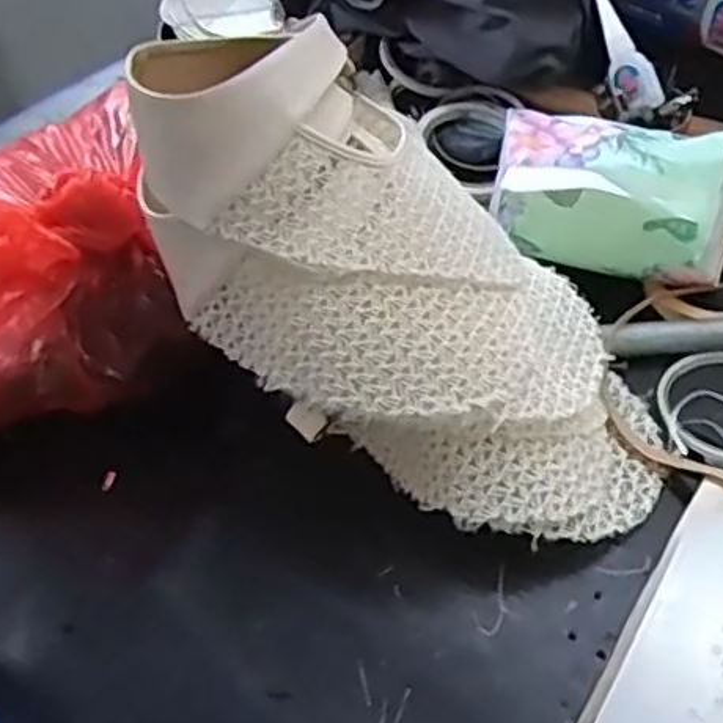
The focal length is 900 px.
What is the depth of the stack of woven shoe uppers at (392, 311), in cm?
48.3
